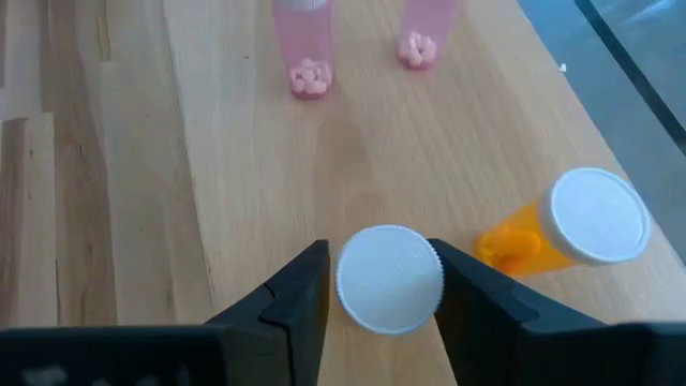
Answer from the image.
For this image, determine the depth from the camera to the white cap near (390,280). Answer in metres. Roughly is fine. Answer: It's about 0.08 m away.
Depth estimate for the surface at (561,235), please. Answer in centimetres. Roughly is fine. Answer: The surface at (561,235) sits about 9 cm away.
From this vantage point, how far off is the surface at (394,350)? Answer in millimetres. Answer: Estimated at 135 mm.
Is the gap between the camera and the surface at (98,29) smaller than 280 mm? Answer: No.
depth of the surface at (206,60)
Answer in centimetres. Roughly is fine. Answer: Roughly 18 cm from the viewpoint.
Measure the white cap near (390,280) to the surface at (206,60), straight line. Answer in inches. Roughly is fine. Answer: roughly 6 in
